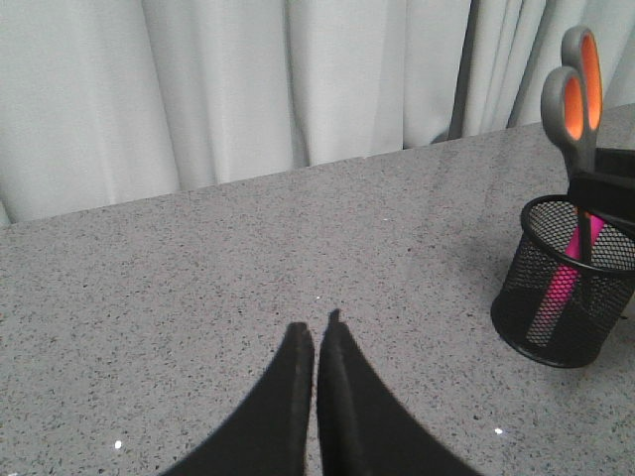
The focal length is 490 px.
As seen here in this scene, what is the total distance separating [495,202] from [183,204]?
12.99 inches

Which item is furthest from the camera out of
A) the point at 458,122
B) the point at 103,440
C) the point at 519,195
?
the point at 458,122

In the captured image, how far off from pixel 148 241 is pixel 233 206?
0.092m

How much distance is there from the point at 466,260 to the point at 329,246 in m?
0.126

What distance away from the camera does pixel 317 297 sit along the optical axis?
1.322 feet

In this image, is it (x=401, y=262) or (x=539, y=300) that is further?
(x=401, y=262)

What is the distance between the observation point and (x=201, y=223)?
1.564 ft

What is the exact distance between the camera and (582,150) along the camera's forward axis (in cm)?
27.3

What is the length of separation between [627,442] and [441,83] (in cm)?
44.8

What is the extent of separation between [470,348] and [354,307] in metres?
0.092

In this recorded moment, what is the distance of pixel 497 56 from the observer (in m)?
0.613

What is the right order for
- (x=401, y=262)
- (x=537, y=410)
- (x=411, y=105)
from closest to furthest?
1. (x=537, y=410)
2. (x=401, y=262)
3. (x=411, y=105)

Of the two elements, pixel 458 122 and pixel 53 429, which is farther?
pixel 458 122

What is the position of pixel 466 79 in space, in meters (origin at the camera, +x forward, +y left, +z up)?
(0.649, -0.196, 0.183)

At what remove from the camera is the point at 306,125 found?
56.6cm

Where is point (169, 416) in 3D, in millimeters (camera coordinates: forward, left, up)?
(313, 94, -126)

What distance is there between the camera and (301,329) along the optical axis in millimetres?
106

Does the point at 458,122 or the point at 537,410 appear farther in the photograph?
the point at 458,122

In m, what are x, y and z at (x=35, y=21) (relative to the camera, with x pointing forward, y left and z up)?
(0.390, 0.224, 0.156)

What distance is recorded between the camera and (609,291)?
310 mm

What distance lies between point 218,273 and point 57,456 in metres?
0.175

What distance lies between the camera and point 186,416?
31.4 centimetres

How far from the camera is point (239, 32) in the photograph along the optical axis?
18.00 inches
